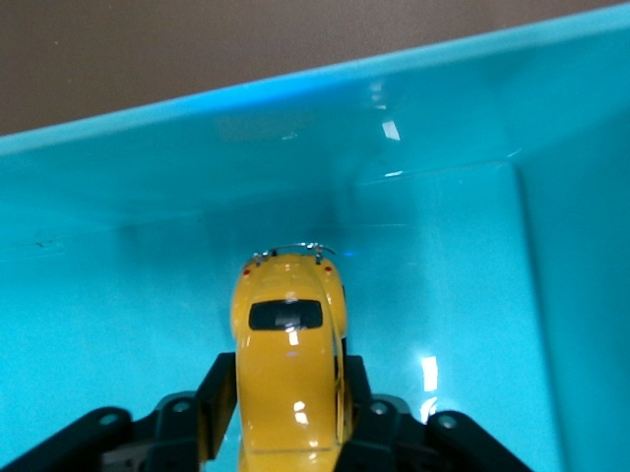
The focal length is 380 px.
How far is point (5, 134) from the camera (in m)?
0.199
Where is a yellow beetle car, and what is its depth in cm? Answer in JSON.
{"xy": [289, 369], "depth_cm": 13.4}
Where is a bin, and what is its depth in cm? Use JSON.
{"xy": [443, 197], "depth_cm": 17.4}
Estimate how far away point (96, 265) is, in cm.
19.4
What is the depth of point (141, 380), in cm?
19.1
